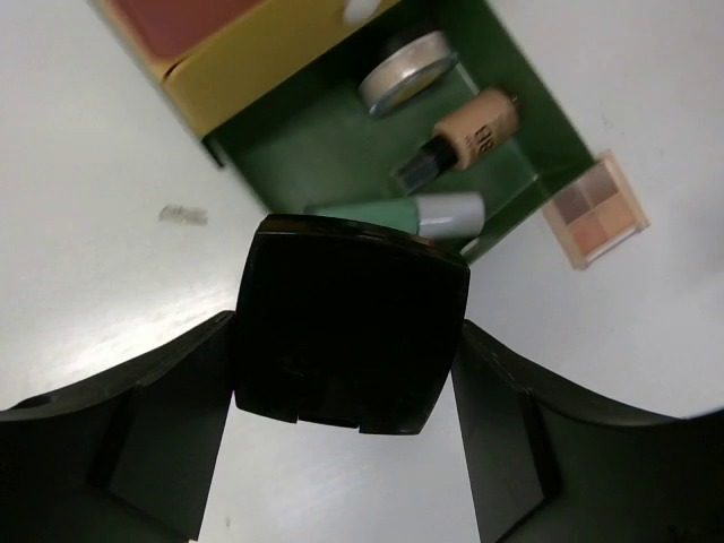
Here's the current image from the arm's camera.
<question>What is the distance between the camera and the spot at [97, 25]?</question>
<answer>approximately 11.2 inches</answer>
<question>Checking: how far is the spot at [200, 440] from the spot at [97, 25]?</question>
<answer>approximately 11.6 inches</answer>
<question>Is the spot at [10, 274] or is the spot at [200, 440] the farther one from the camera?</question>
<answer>the spot at [10, 274]</answer>
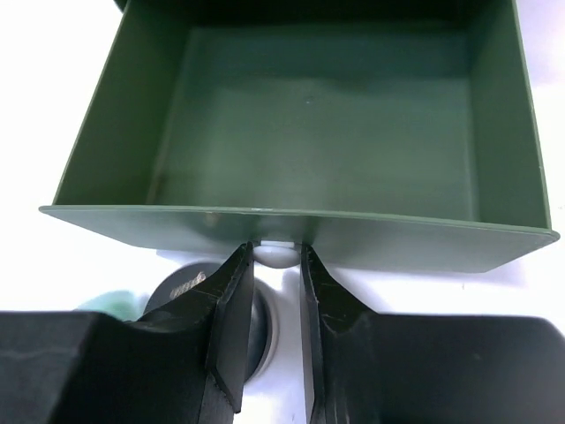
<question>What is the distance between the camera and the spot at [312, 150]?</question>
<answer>approximately 7.8 inches</answer>
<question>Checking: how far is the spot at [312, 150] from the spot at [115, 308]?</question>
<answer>approximately 5.6 inches</answer>
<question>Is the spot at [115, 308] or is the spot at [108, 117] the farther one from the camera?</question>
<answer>the spot at [115, 308]</answer>
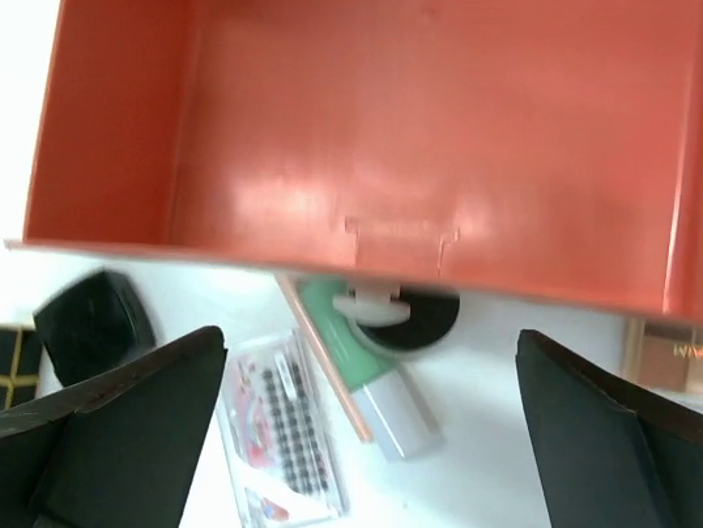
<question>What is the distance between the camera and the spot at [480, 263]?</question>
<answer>approximately 6.4 inches</answer>
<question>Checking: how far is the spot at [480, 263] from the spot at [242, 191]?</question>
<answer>approximately 3.4 inches</answer>
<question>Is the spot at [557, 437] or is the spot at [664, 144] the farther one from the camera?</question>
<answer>the spot at [664, 144]</answer>
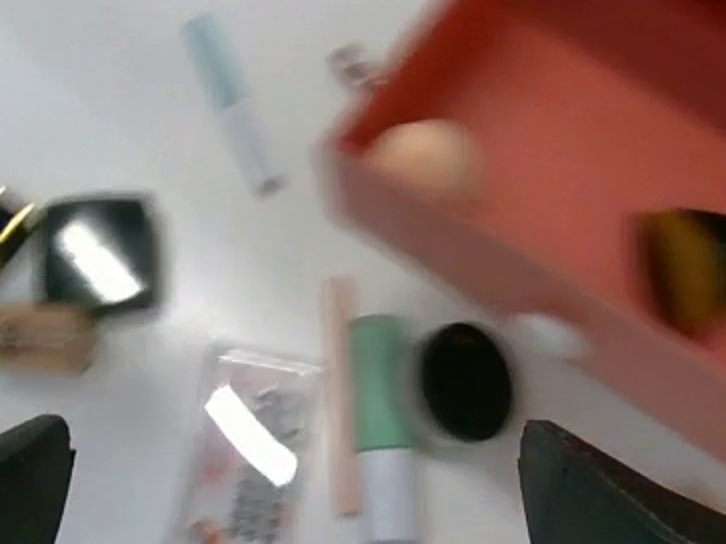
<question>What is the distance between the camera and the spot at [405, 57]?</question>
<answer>approximately 10.7 inches</answer>
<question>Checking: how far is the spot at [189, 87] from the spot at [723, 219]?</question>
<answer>approximately 13.0 inches</answer>
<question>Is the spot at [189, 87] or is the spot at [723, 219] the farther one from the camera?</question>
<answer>the spot at [189, 87]</answer>
